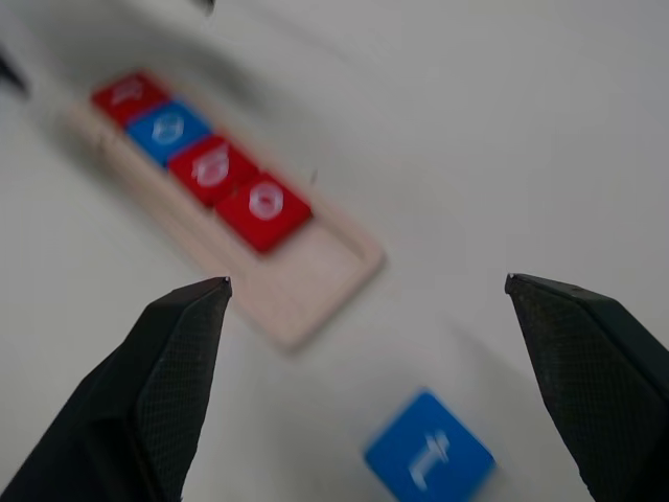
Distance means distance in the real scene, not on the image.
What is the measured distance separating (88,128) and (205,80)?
0.203 ft

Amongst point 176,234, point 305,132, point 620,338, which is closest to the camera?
point 620,338

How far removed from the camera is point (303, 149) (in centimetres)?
19.3

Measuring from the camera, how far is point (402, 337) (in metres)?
0.15

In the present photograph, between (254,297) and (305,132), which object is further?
(305,132)

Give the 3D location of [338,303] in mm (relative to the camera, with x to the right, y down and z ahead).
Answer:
(3, 20, 154)

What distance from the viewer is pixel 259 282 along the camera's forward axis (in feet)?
0.50

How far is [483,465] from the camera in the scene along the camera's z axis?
12.6cm

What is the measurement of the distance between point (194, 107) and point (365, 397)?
0.503 feet

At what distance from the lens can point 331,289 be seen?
156 millimetres

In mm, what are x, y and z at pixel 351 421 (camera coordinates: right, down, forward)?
(7, 56, 134)

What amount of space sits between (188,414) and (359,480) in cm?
7.4

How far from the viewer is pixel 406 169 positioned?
19.5 centimetres

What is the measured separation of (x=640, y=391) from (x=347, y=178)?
14.2 cm

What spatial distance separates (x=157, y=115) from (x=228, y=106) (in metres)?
0.04

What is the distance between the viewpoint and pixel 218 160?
0.555 feet

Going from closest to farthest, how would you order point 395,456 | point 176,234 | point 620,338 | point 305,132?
point 620,338 → point 395,456 → point 176,234 → point 305,132

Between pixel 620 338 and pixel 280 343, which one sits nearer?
pixel 620 338

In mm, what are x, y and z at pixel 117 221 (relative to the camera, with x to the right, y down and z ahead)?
(-83, -12, 160)

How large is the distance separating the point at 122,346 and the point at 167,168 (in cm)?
11.4

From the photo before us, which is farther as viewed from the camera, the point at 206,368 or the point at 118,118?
the point at 118,118

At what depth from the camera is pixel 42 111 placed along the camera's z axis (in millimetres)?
183

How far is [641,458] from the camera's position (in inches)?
2.40
